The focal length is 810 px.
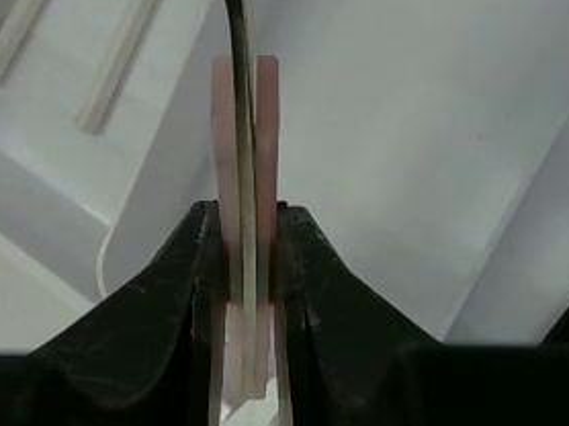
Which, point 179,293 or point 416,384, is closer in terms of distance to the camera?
point 416,384

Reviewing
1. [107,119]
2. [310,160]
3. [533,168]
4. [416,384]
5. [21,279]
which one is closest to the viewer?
[416,384]

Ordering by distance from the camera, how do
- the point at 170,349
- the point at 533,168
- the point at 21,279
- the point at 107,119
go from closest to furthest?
the point at 170,349 → the point at 533,168 → the point at 107,119 → the point at 21,279

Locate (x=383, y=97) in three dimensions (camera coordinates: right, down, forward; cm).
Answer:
(2.5, -3.0, 20.5)

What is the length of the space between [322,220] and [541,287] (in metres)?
0.06

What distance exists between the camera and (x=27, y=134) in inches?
9.94

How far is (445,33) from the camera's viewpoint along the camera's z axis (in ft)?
0.64

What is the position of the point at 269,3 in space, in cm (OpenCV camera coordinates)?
(-0.4, -5.6, 21.0)

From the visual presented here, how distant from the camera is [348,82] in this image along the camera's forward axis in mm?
208

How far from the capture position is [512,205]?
0.20m

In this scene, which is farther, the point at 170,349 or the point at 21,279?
the point at 21,279

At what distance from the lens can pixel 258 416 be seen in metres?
0.24

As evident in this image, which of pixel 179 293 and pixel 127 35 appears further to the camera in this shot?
pixel 127 35

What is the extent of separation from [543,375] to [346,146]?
0.18 metres

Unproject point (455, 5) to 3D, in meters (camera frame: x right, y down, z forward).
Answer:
(0.042, -0.051, 0.194)

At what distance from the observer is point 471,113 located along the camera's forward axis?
197mm

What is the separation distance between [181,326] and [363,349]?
0.81 inches

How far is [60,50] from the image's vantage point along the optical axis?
24.2cm

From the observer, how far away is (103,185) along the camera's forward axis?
0.802ft

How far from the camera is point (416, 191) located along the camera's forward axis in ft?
0.68

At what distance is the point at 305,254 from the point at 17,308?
182 millimetres

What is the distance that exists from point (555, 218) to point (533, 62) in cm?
3.7

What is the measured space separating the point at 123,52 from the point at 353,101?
0.236ft
